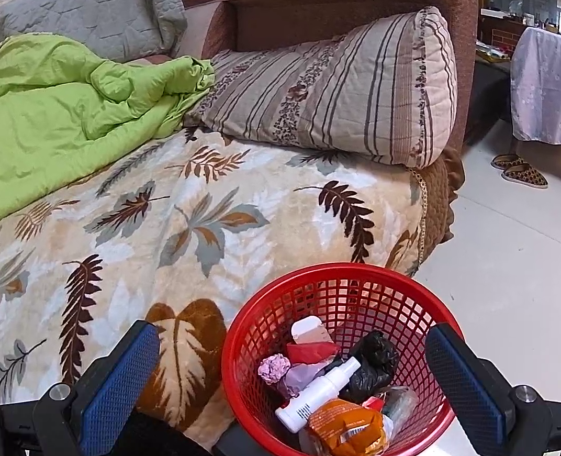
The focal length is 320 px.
the surface at [215, 219] to the surface at [33, 126] straight line: 24 in
the surface at [93, 161] to the surface at [537, 383] straight line: 46 in
the surface at [306, 412] to the surface at [89, 71] straight line: 35 in
estimated depth of the surface at [93, 161]: 24 in
the surface at [33, 126] camera range: 24 in
the surface at [55, 356] camera depth: 10 in
camera depth of the surface at [215, 219]: 17 in
the surface at [306, 412] camera range: 10 in
